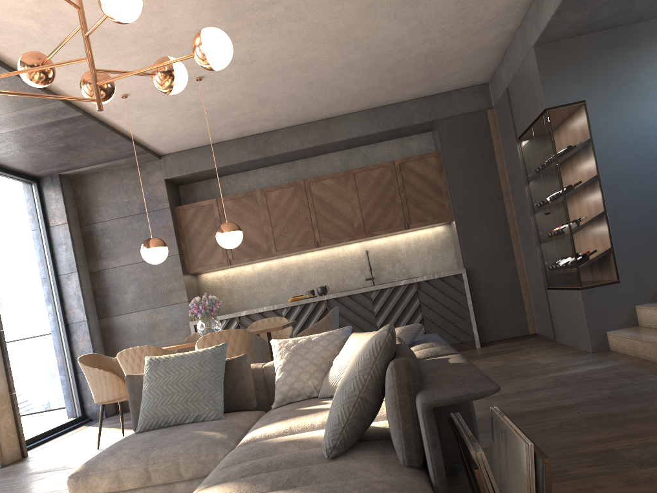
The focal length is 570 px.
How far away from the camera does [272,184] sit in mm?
7590

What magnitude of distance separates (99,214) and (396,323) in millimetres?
3956

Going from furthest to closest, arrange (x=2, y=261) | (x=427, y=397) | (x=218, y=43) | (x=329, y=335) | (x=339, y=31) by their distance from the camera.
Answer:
(x=2, y=261)
(x=339, y=31)
(x=329, y=335)
(x=218, y=43)
(x=427, y=397)

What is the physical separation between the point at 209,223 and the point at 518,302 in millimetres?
3906

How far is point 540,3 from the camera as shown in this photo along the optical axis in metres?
4.86

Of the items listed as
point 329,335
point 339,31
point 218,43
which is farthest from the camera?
point 339,31

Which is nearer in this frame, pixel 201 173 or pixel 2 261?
pixel 2 261

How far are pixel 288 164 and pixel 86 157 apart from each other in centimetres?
242

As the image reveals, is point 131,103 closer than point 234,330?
No

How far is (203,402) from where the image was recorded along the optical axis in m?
3.12

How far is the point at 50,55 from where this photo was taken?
10.5 feet

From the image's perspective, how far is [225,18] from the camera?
432cm

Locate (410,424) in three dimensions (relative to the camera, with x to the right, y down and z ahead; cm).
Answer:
(26, 57, 179)

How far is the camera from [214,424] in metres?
2.98

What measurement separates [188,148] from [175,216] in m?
0.86

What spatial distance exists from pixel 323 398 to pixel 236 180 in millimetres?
4978

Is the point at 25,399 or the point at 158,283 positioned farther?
the point at 158,283

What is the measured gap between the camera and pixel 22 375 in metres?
5.88

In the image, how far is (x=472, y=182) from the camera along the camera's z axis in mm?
6854

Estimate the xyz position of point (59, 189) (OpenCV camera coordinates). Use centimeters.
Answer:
(-324, -68, 698)

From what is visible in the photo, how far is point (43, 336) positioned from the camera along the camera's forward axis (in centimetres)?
641

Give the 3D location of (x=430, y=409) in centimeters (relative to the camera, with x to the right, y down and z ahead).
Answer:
(31, 49, 169)

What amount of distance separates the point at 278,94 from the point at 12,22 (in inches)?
104
